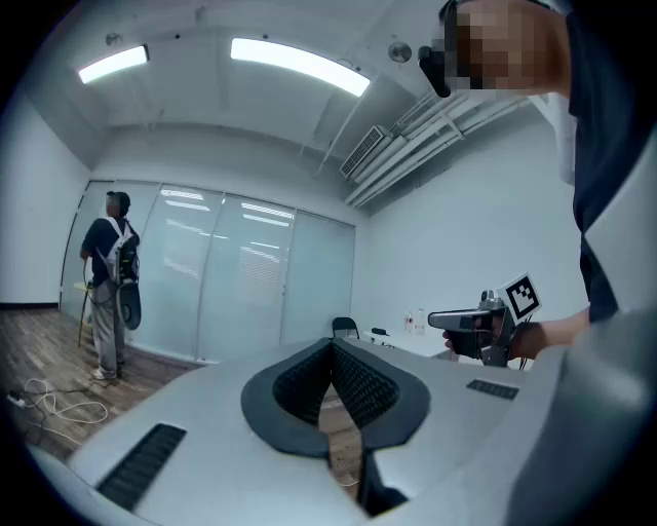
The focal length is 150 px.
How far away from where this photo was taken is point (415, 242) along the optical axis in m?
2.058

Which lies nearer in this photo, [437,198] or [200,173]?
[437,198]

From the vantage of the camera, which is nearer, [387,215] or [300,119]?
[300,119]

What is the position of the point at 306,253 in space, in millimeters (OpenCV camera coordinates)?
(-401, -139, 2579)

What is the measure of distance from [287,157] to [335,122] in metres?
1.156

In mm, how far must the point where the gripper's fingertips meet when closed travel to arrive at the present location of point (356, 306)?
2841

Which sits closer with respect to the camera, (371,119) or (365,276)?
(371,119)

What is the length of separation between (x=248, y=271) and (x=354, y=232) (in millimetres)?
2070

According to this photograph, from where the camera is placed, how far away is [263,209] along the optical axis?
2.380 metres

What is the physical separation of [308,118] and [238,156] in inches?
56.28

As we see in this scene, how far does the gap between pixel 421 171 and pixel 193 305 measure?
4026 mm

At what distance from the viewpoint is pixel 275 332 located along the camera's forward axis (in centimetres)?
214.9

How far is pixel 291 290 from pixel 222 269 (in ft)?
3.548

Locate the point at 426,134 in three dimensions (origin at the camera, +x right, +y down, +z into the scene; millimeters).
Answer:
(1153, -1530, 1363)

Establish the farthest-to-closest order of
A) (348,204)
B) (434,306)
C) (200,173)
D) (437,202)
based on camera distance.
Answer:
(348,204)
(200,173)
(437,202)
(434,306)

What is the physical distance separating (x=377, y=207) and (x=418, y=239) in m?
1.317

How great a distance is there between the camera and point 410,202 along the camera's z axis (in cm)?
224.2

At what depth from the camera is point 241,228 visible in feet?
7.199

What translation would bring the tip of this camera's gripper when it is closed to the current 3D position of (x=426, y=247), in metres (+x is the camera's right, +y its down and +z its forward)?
(1.281, -0.247, 1.767)

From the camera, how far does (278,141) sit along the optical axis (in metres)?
2.555

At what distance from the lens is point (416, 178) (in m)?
2.175

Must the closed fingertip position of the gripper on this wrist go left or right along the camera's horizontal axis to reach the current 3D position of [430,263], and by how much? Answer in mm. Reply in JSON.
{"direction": "right", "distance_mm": 1278}

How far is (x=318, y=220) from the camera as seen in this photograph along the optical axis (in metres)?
2.781

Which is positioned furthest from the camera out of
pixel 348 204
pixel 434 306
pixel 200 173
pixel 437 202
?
pixel 348 204

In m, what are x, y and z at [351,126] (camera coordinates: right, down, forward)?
(0.348, -2.199, 2.046)

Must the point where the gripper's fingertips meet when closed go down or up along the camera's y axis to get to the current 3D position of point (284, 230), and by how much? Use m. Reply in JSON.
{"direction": "up", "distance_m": 0.564}

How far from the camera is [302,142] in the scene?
2.358 meters
